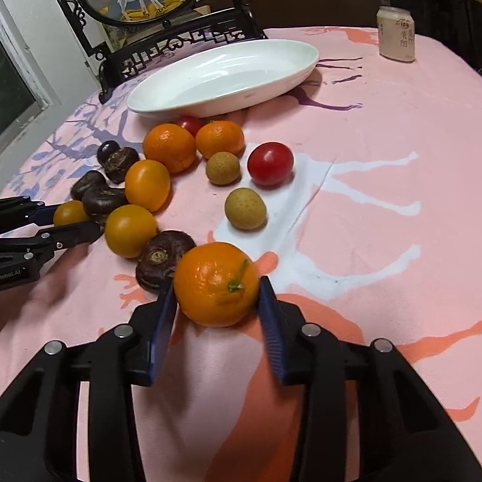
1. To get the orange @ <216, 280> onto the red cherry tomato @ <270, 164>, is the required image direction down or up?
Up.
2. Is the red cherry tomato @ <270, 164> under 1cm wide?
No.
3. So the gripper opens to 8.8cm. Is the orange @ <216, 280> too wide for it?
No.
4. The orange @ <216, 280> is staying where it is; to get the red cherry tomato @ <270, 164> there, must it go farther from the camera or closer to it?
Closer.
